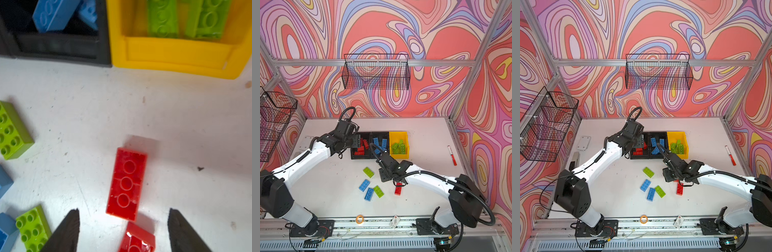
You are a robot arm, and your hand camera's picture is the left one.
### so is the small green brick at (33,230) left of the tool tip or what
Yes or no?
Yes.

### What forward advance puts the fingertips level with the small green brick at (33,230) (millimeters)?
65

